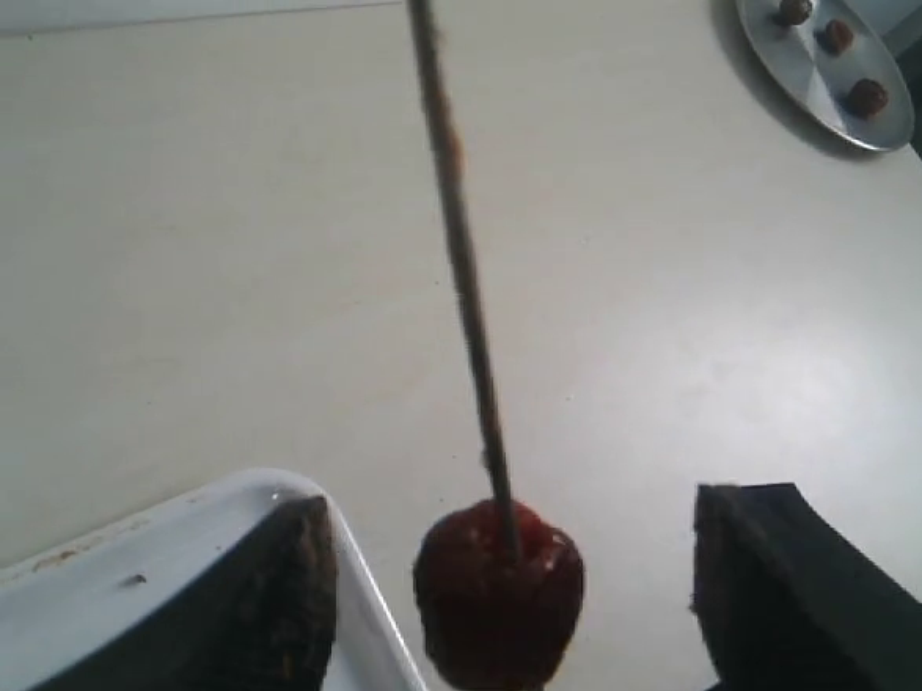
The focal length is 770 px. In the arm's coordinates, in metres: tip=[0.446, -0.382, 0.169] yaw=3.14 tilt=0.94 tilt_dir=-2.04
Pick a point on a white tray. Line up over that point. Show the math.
White tray: at (65, 597)
Spot straight below the gripper: (212, 638)
Error right in the picture ≈ -0.047 m
Error up in the picture ≈ 0.010 m
Picture right, in the arm's axes = (cos(yaw), sin(yaw)) = (cos(3.14), sin(3.14)) = (-1.000, 0.002)
Picture up, in the arm's axes = (-sin(yaw), cos(yaw)) = (-0.002, -1.000)
Move = error right × picture right + error up × picture up = -0.047 × (-1.000, 0.002) + 0.010 × (-0.002, -1.000) = (0.047, -0.010) m
Goal = tip + move = (0.446, -0.382) + (0.047, -0.010) = (0.493, -0.392) m
Length of the move = √(0.047² + (-0.010)²) = 0.048 m
Lined up already (within 0.02 m)? 0.048 ≥ 0.02, so no
